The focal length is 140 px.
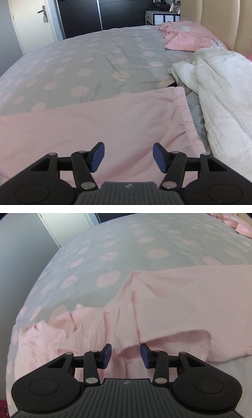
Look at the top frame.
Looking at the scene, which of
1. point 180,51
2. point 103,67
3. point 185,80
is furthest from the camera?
point 180,51

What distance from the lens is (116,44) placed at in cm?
87.8

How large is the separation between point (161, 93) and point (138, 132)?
0.126m

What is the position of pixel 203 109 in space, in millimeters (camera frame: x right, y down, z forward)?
(175, 13, 278)

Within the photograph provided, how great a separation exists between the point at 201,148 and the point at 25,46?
3.087 metres

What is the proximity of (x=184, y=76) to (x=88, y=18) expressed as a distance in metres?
2.241

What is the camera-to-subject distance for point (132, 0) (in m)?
1.818

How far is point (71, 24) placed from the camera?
2024 mm

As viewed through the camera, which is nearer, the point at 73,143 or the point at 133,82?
the point at 73,143

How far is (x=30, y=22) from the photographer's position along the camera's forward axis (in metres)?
1.775

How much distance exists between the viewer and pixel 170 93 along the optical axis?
0.361m

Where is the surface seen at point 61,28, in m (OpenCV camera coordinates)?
(-1.153, -1.331, 2.028)

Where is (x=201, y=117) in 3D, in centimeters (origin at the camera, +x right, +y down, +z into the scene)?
(17.5, 3.2, 28.4)

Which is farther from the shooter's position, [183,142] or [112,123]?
[112,123]

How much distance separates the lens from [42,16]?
1762mm

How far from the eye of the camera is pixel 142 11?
1948mm

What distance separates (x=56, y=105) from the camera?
45.9cm

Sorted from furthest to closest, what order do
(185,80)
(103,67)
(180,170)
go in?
1. (103,67)
2. (185,80)
3. (180,170)

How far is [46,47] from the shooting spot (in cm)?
124.8

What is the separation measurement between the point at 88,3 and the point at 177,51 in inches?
77.18

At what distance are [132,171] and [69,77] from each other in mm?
515

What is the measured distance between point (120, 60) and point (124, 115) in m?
0.381

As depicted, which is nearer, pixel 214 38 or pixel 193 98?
pixel 193 98
